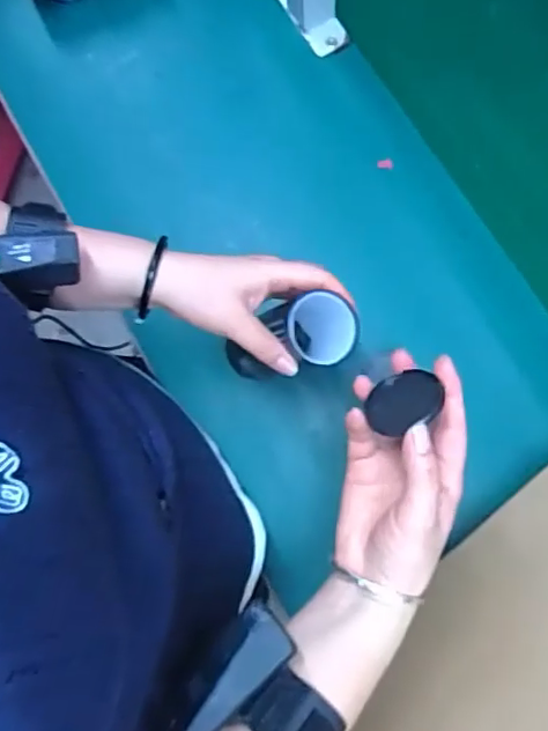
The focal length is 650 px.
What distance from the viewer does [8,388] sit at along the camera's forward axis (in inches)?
10.28

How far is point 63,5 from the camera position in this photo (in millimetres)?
673

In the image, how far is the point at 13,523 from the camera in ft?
0.80

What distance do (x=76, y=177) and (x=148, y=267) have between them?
0.30 meters

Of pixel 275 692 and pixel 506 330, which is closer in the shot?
pixel 275 692

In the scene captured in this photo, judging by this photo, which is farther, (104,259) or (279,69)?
(279,69)

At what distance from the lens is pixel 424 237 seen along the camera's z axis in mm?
632

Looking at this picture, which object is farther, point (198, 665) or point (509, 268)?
point (509, 268)

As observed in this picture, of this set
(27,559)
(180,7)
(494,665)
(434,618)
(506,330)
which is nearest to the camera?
(27,559)

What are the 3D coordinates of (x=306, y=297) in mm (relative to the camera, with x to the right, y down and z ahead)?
(25, -51, 463)

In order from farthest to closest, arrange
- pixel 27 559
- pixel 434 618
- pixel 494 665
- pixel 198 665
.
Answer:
pixel 434 618 → pixel 494 665 → pixel 198 665 → pixel 27 559

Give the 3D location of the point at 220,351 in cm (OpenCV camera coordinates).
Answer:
(-5.0, -1.8, 62.9)

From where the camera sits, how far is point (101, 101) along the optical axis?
2.236 ft

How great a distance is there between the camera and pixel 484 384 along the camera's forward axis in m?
0.61

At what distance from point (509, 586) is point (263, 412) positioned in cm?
25.8

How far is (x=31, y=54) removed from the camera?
2.285ft

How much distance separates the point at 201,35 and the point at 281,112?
127 millimetres

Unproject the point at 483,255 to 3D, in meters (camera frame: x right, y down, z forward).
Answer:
(0.207, -0.111, 0.621)

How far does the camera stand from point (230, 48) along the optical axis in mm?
670

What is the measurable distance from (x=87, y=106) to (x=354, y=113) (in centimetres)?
28.8

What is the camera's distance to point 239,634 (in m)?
0.36

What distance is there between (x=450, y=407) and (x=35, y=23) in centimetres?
60.7

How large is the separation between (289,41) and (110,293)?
381 mm
